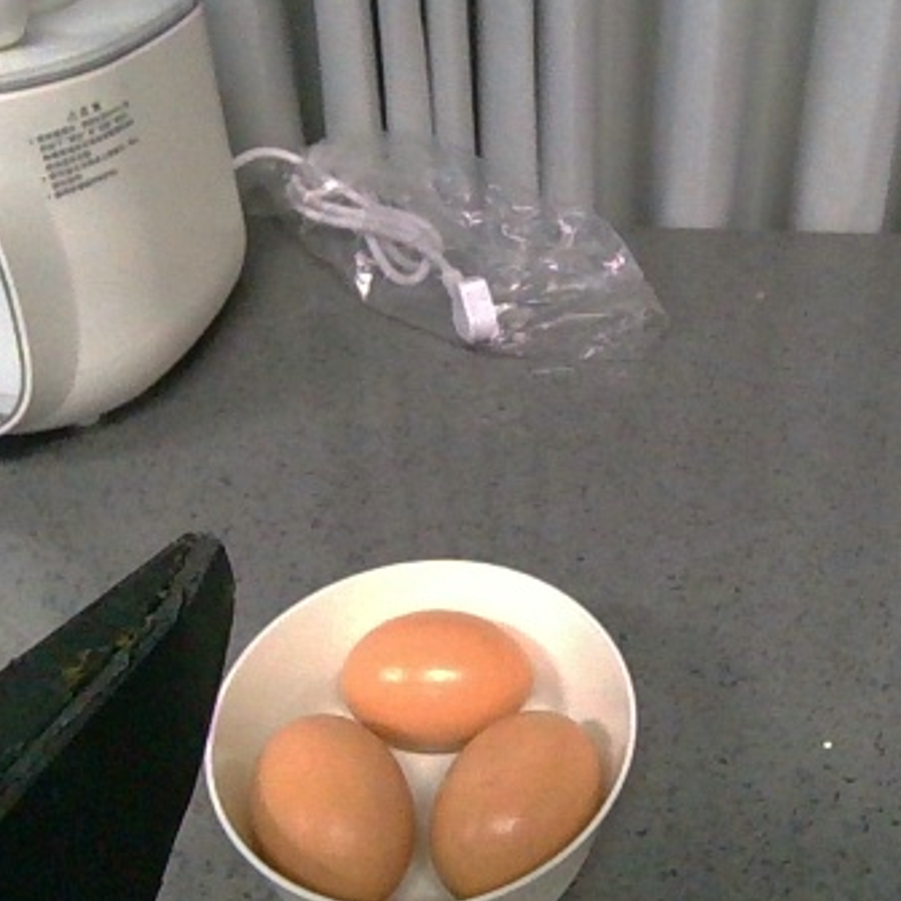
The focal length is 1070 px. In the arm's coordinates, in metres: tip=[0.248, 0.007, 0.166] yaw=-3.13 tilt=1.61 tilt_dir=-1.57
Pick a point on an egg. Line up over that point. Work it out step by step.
Egg: pixel (328, 805)
Where the gripper would land: below the picture
Offset right in the picture ≈ -0.073 m
Offset up in the picture ≈ 0.110 m
Picture right, in the arm's axes = (cos(yaw), sin(yaw)) = (cos(-3.13), sin(-3.13)) = (-1.000, -0.012)
Picture up, in the arm's axes = (-sin(yaw), cos(yaw)) = (0.012, -1.000)
Move = offset right * picture right + offset up * picture up = -0.073 * (-1.000, -0.012) + 0.110 * (0.012, -1.000) = (0.074, -0.109) m
Goal = tip + move = (0.248, 0.007) + (0.074, -0.109) = (0.322, -0.102) m
Length of the move = sqrt(0.074^2 + (-0.109)^2) = 0.132 m
Lined up before the move (within 0.02 m)? 0.132 >= 0.02, so no
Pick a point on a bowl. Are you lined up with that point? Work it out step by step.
Bowl: pixel (280, 679)
Where the gripper would land: below the picture
Offset right in the picture ≈ -0.096 m
Offset up in the picture ≈ 0.156 m
Picture right, in the arm's axes = (cos(yaw), sin(yaw)) = (cos(-3.13), sin(-3.13)) = (-1.000, -0.012)
Picture up, in the arm's axes = (-sin(yaw), cos(yaw)) = (0.012, -1.000)
Move = offset right * picture right + offset up * picture up = -0.096 * (-1.000, -0.012) + 0.156 * (0.012, -1.000) = (0.098, -0.155) m
Goal = tip + move = (0.248, 0.007) + (0.098, -0.155) = (0.346, -0.148) m
Length of the move = sqrt(0.098^2 + (-0.155)^2) = 0.183 m
Lined up (within 0.02 m)? 0.183 >= 0.02, so no
